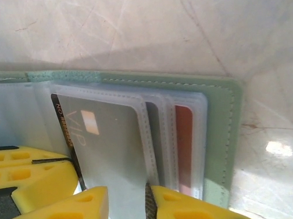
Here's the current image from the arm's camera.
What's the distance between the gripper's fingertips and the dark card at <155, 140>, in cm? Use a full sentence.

The straight-line distance between the gripper tips and the dark card at <155, 140> is 2.6 centimeters.

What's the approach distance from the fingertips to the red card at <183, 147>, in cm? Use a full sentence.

The gripper's remaining advance to be level with the red card at <183, 147> is 1.2 centimeters.

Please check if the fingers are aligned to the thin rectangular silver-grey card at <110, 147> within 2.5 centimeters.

yes

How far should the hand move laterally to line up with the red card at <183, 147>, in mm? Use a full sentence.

To be in line with the red card at <183, 147>, the fingertips should slide 23 millimeters right.

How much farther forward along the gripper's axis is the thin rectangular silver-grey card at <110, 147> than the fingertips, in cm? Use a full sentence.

The approach-axis offset between the TCP and the thin rectangular silver-grey card at <110, 147> is 1.9 centimeters.

